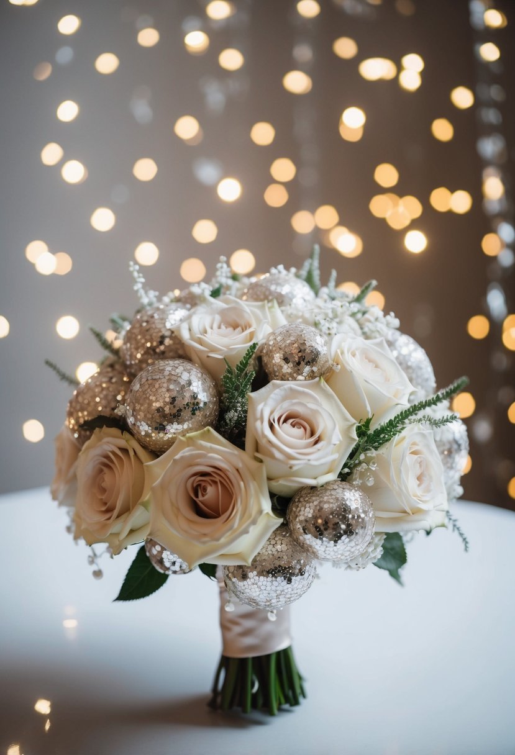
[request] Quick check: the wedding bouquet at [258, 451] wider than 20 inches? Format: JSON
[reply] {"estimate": false}
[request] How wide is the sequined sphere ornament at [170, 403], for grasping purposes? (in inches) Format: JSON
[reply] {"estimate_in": 2.2}
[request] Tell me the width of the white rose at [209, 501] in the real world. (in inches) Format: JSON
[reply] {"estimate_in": 3.1}
